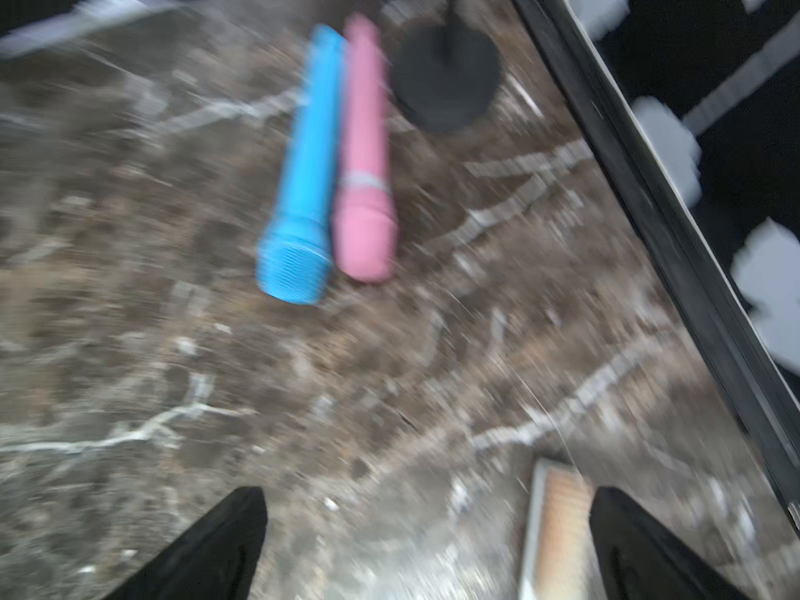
> Tell me the along-axis distance from the gripper's tips to the blurred brush at (558,519). Measure in millimeters. A rough figure will do. Just the number.
100
> With respect to the gripper, is the blurred brush at (558,519) located on the left or on the right?
right
